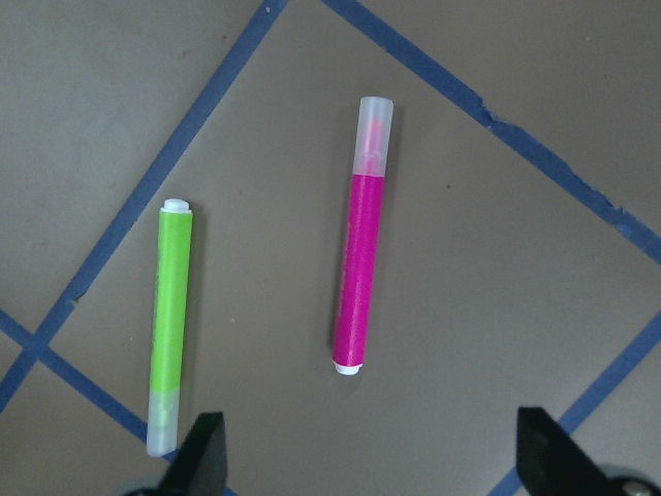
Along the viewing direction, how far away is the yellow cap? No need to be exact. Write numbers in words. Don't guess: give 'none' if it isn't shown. none
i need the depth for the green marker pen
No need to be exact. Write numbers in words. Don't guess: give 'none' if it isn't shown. Nine inches.
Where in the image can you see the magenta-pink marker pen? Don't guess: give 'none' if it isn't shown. (360,262)
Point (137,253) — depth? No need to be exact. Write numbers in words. Ten inches.
